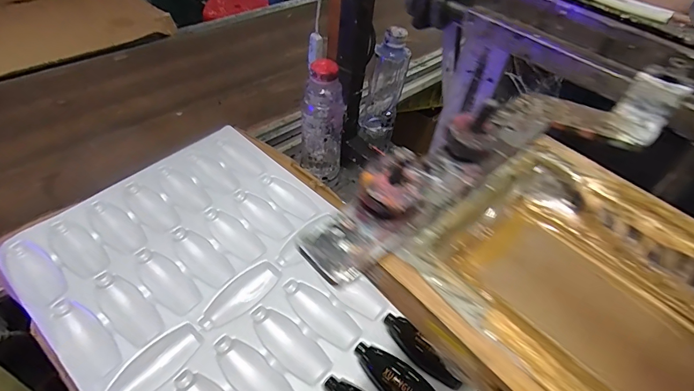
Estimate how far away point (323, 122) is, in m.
0.575
